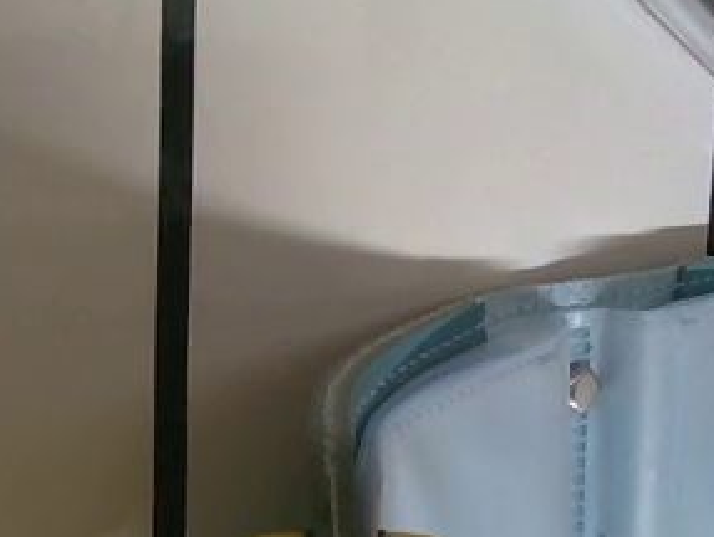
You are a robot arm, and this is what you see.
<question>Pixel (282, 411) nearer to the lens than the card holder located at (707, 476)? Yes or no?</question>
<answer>yes</answer>
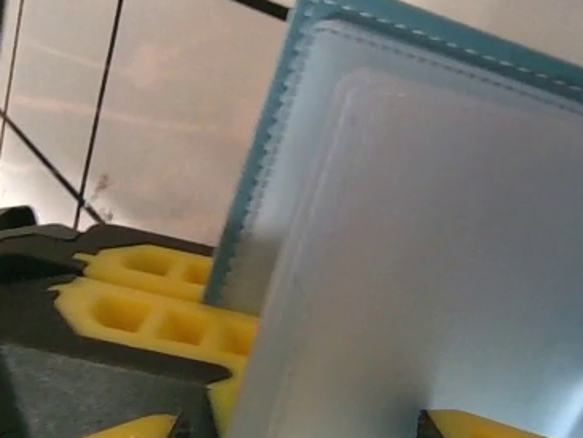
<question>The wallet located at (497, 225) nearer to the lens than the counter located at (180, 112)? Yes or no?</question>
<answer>yes</answer>
